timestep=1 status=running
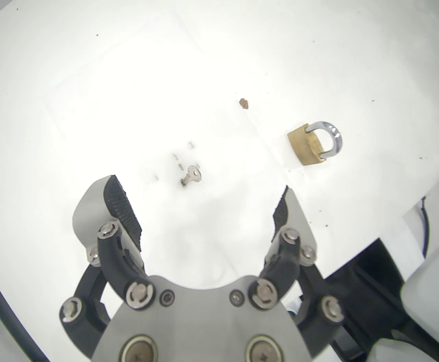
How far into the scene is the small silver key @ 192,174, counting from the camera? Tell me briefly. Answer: Roughly 18.9 cm.
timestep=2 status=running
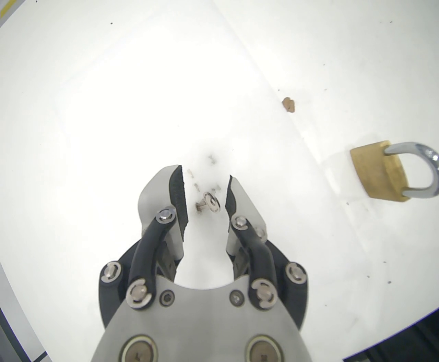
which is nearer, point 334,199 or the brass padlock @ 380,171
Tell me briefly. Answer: That's the brass padlock @ 380,171.
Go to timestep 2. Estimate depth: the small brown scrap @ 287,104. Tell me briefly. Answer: 14.2 cm.
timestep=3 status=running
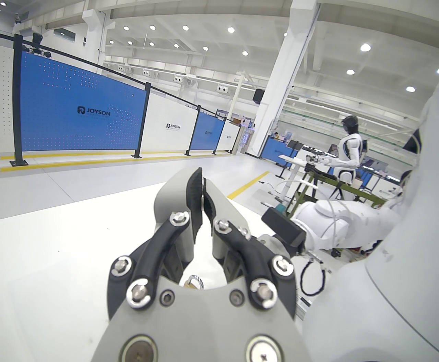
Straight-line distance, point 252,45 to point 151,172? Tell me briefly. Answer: About 812.6 cm apart.
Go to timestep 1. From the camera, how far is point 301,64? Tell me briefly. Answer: The camera is 20.3 cm from point 301,64.
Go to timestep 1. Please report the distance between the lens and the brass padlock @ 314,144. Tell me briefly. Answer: 16.9 cm or so.
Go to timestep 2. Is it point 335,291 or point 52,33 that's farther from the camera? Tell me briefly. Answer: Point 52,33.
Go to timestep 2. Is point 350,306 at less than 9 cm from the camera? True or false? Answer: false
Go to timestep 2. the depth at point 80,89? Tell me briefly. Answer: The camera is 17.0 cm from point 80,89.
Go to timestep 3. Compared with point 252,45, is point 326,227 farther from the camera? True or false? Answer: false
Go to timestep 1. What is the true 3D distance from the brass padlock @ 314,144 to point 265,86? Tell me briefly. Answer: Just about 9.5 cm.
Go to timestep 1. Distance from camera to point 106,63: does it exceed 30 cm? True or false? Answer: false
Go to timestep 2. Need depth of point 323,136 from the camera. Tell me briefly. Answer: About 13.9 cm from the camera.
